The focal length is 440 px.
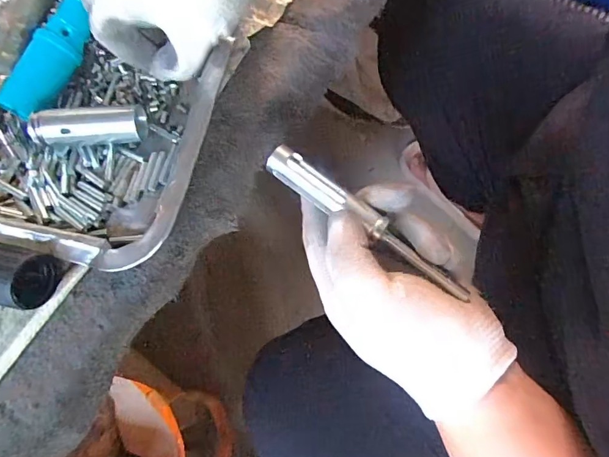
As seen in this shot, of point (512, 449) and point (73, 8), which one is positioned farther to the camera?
point (73, 8)

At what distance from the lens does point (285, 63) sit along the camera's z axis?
306 mm

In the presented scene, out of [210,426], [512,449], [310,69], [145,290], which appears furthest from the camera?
[210,426]

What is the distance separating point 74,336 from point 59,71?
0.579ft

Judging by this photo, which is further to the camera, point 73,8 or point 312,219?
point 73,8

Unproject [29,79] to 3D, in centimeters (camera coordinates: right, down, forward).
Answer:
(-18.3, -9.9, 29.1)

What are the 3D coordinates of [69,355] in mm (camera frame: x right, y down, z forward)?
(-139, 75, 259)

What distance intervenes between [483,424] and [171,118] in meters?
0.255

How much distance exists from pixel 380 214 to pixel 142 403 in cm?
46.5

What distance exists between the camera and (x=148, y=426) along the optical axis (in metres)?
0.569

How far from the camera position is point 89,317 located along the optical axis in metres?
0.265

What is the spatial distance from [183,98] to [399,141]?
2.178 feet

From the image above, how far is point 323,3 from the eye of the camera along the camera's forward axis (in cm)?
31.8

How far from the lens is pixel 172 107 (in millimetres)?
298

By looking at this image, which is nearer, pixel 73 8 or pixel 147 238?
pixel 147 238

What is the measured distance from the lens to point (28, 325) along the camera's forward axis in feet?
0.868

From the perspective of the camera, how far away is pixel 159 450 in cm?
57.0

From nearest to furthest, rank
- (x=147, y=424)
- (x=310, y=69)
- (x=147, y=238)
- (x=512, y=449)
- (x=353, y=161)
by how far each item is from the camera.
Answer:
1. (x=512, y=449)
2. (x=147, y=238)
3. (x=310, y=69)
4. (x=147, y=424)
5. (x=353, y=161)

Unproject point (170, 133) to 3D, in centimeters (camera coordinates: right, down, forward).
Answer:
(-8.9, -6.3, 29.1)

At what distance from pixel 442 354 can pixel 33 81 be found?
304 millimetres

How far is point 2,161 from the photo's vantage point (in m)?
0.297

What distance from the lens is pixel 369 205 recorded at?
0.781 ft
